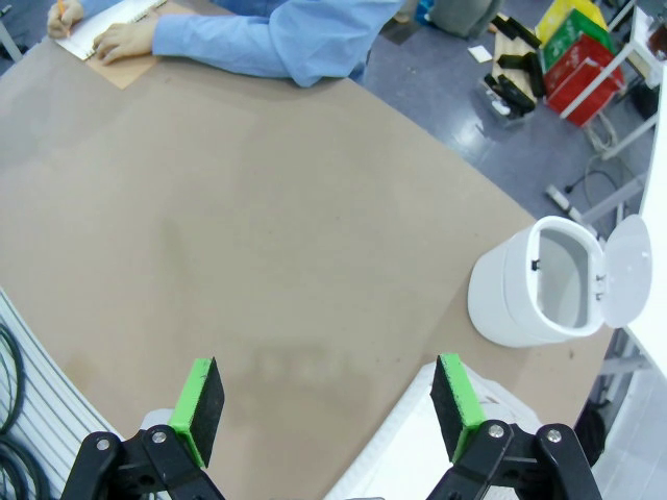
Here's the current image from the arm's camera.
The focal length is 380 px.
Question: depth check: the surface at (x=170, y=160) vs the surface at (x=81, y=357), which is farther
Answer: the surface at (x=170, y=160)

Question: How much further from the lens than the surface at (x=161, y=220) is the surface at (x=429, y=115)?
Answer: 122.9 cm

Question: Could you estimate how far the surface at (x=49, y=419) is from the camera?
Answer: 47.4 cm

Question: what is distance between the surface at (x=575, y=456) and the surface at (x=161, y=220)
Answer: 49.0 cm

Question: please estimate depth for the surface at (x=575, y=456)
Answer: 7.4 cm

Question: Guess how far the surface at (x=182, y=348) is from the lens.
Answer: 41.8 cm

